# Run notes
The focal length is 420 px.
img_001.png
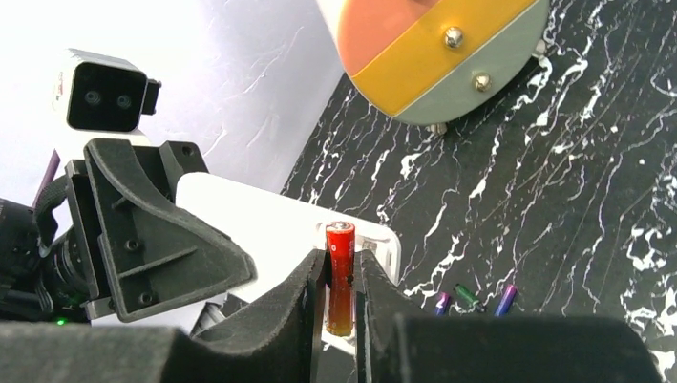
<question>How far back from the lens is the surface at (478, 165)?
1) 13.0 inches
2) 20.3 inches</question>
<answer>2</answer>
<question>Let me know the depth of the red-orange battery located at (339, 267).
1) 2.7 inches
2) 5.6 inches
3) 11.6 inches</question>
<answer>2</answer>
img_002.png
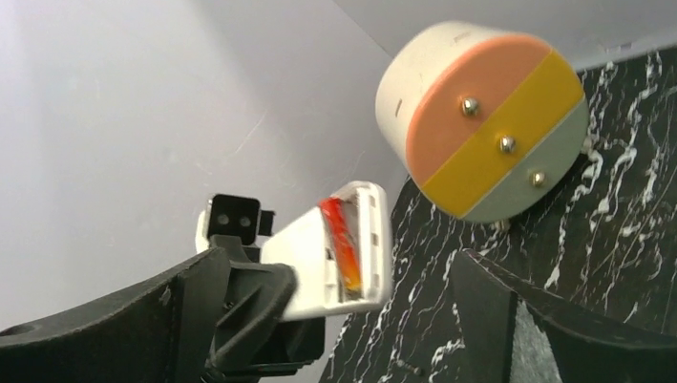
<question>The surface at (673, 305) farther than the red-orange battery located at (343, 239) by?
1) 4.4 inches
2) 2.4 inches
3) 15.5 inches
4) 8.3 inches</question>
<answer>4</answer>
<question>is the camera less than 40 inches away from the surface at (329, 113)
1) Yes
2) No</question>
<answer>1</answer>
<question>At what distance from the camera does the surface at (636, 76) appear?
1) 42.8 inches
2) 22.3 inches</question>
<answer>2</answer>
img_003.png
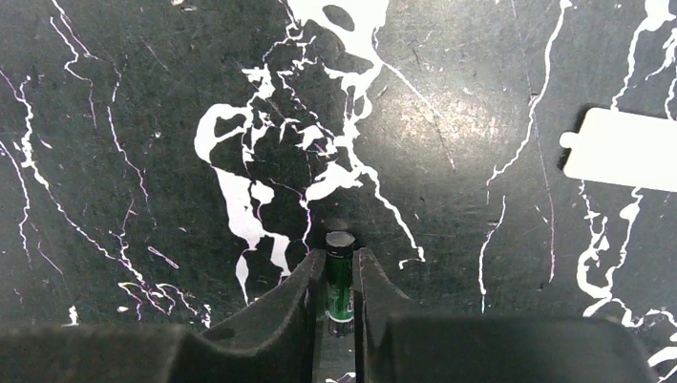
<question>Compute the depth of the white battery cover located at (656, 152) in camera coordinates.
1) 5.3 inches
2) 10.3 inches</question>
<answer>1</answer>
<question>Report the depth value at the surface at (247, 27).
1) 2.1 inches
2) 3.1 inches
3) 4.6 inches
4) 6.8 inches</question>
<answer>3</answer>
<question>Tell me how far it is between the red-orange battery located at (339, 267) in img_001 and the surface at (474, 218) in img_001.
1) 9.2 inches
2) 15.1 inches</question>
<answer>2</answer>
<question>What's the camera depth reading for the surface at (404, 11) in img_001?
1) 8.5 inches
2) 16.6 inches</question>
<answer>2</answer>
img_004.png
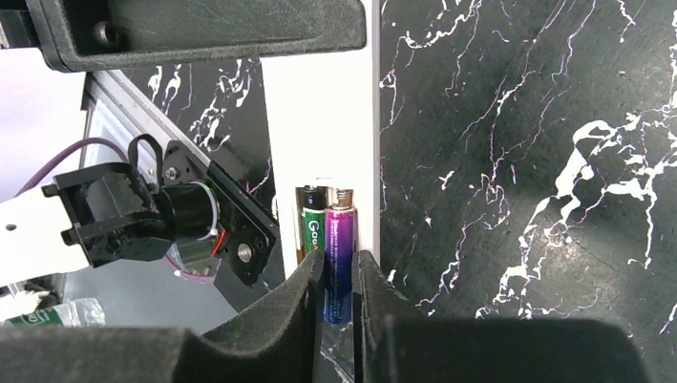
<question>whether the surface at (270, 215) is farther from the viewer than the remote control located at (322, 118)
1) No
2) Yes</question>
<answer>2</answer>
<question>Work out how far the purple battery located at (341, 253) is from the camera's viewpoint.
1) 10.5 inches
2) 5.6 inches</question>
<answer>2</answer>
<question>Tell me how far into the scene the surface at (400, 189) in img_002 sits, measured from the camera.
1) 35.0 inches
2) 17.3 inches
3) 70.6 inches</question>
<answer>1</answer>
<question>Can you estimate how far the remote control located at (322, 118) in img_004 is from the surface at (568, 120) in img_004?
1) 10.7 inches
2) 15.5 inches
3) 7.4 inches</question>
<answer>3</answer>
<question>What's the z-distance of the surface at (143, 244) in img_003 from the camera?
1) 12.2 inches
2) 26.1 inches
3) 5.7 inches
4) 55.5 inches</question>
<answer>3</answer>
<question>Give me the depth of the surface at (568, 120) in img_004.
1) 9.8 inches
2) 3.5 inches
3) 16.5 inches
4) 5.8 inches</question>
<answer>1</answer>
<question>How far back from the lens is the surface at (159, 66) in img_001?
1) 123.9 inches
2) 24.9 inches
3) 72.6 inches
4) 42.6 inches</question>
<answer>2</answer>
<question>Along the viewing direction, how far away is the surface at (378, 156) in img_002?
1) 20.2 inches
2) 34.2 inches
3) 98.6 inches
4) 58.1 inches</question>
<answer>2</answer>
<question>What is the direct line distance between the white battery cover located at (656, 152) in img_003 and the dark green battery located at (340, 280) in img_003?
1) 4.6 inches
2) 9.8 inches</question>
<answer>1</answer>
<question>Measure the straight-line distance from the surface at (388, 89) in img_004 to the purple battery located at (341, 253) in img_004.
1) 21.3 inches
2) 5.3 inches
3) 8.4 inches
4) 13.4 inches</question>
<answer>3</answer>
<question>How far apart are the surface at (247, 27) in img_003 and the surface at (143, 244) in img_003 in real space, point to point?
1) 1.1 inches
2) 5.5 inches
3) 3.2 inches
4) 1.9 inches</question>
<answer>3</answer>
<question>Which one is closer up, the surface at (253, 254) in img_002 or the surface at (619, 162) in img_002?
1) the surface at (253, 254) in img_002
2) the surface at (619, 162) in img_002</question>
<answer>1</answer>
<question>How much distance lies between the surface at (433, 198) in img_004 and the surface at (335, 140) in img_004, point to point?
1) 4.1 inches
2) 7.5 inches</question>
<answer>2</answer>
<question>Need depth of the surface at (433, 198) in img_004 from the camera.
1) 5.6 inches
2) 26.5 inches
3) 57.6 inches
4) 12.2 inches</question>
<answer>4</answer>
